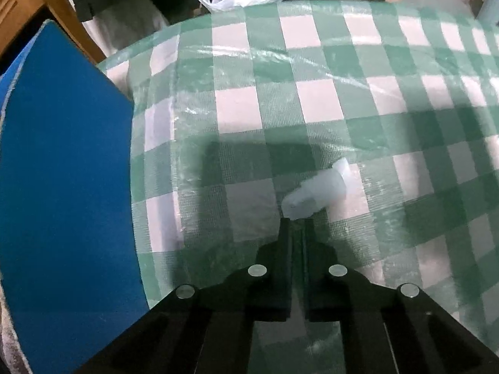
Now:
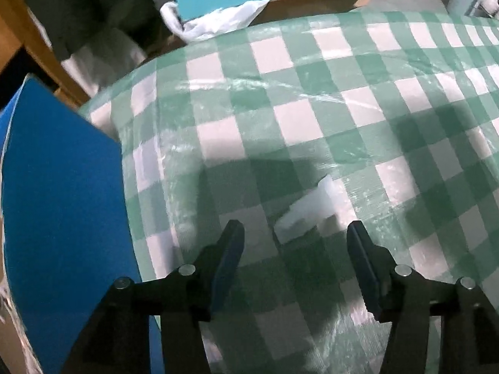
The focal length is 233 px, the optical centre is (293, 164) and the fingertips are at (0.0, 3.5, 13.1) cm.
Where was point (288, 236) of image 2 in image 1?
[295, 214]
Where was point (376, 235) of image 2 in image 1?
[384, 228]
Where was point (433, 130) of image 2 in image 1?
[453, 131]
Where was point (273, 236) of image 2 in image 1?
[280, 212]
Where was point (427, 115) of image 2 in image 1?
[449, 115]
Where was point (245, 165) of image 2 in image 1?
[260, 137]
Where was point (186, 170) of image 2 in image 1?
[198, 134]
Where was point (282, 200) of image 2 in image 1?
[294, 177]
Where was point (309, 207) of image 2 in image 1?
[321, 188]
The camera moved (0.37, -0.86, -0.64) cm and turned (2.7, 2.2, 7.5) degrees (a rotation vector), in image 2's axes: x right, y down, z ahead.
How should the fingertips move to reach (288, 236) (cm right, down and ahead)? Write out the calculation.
Same point in image 1: (295, 214)
Lens distortion: too large to triangulate
Depth ≈ 14.6 cm
Right of the camera ≈ -0.4 cm
Down from the camera ≈ 4.7 cm
Offset = (right, down, depth) - fingertips = (-0.4, 4.7, 14.6) - (0.0, 3.5, 13.1) = (-0.4, 1.2, 1.5) cm
Between the fingers? maybe
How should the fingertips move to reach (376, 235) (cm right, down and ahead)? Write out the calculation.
Same point in image 1: (384, 228)
Lens distortion: small
Without the rotation = (384, 228) rotated by (-2.7, -2.2, -7.5) degrees = (383, 227)
Disparity in y = 227 - 235 = -8 px, too small to triangulate
Depth ≈ 15.3 cm
Right of the camera ≈ 5.9 cm
Down from the camera ≈ 5.1 cm
Offset = (right, down, depth) - fingertips = (5.9, 5.1, 15.3) - (0.0, 3.5, 13.1) = (5.9, 1.6, 2.2) cm
Between the fingers? no
